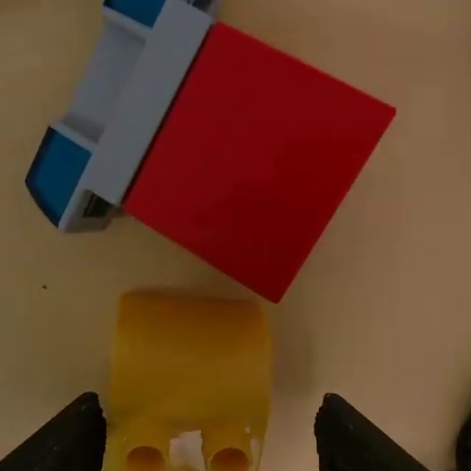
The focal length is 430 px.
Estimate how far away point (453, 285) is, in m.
0.11
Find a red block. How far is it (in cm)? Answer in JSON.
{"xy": [263, 151], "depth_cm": 6.4}
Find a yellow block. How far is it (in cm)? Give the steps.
Pixel: (192, 358)
Edge pixels: (104, 405), (269, 406)
Size in pixels = √((269 − 104)² + (406 − 405)²) = 165 px
True size ≈ 3.3 cm
Distance from the camera = focal length × true size / size in pixels = 430 × 3.3 / 165 = 8.6 cm
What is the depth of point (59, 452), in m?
0.07
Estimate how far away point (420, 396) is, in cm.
11.5
